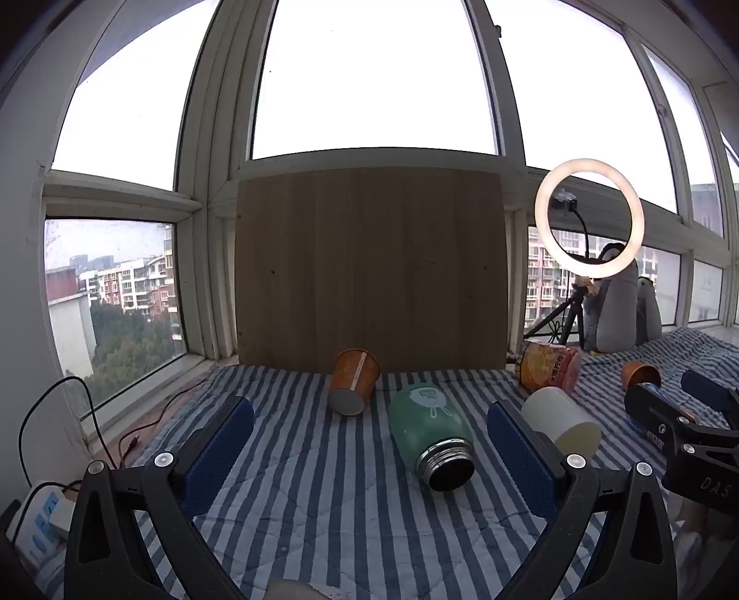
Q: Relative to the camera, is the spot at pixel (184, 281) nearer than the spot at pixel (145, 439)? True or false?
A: false
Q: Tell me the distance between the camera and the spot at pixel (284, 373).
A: about 485 millimeters
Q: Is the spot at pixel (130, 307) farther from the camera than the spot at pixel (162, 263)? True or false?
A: false
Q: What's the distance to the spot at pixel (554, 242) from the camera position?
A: about 502 millimeters
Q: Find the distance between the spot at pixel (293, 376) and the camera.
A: about 475 millimeters
